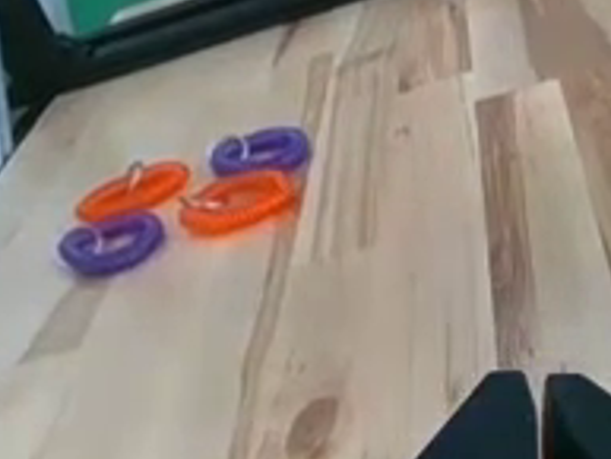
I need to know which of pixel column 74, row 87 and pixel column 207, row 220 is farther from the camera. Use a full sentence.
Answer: Between pixel column 74, row 87 and pixel column 207, row 220, the object deeper in the scene is pixel column 74, row 87.
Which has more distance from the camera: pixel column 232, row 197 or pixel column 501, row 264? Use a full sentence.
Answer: Between pixel column 501, row 264 and pixel column 232, row 197, the more distant from the lens is pixel column 232, row 197.
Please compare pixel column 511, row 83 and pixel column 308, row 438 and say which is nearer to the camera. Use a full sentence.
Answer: The nearer to the camera, of pixel column 511, row 83 and pixel column 308, row 438, is pixel column 308, row 438.
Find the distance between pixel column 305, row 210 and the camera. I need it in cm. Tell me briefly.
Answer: Pixel column 305, row 210 sits 49.3 cm from the camera.
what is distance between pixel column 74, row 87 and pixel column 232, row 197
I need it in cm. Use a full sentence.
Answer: The estimated distance from pixel column 232, row 197 to pixel column 74, row 87 is 31.2 cm.
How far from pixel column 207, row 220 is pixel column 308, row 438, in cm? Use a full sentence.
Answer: In the real scene, pixel column 308, row 438 and pixel column 207, row 220 are separated by 18.3 cm, point to point.
